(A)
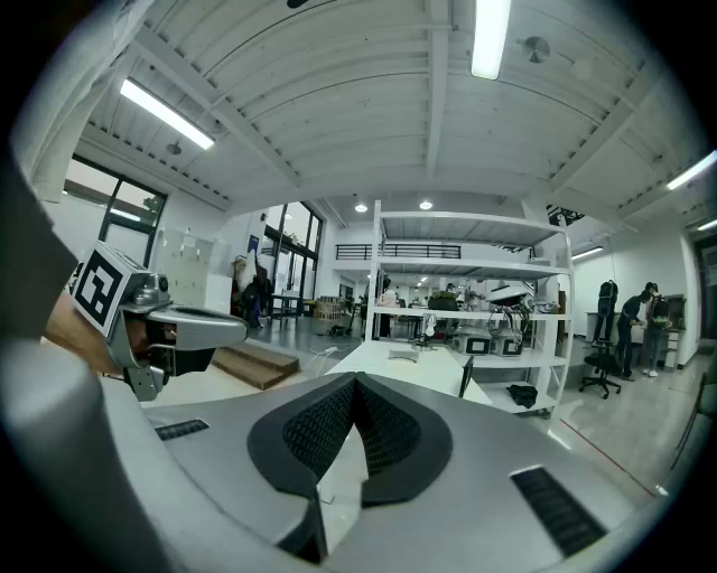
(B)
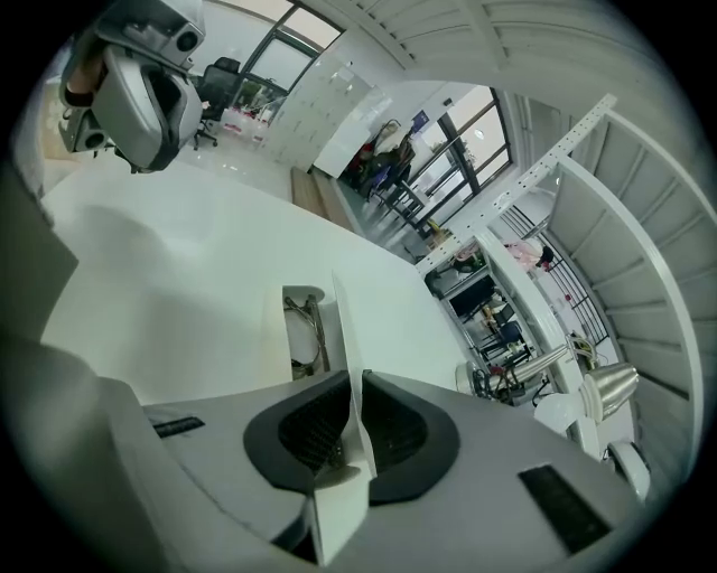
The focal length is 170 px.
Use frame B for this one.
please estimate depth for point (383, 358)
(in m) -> 0.21 metres
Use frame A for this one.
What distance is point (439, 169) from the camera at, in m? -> 1.85 metres
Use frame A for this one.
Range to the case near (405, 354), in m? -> 0.82 metres
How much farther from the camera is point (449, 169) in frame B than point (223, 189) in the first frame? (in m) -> 1.37 metres
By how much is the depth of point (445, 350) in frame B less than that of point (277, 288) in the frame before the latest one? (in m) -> 4.59 metres
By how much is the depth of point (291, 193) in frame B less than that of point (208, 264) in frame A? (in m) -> 0.34 metres
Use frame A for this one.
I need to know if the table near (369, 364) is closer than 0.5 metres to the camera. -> no
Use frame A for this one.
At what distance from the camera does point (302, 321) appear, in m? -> 4.75 metres
